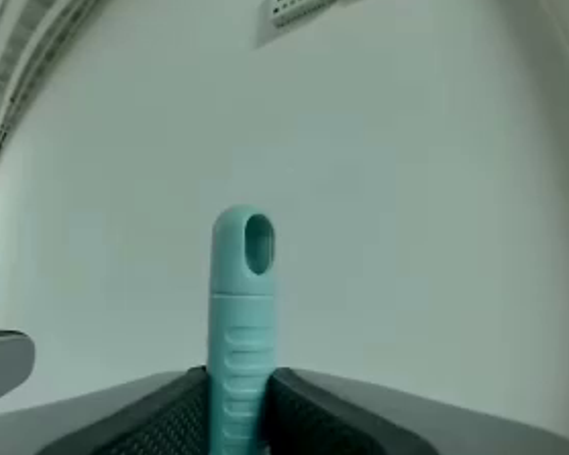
Judging by depth only, is pixel column 231, row 176 nearer to the viewer than the mop handle? True or false?
Answer: False
Please compute the straight-line distance between pixel column 219, row 145 and pixel column 49, row 15.
Answer: Roughly 139cm
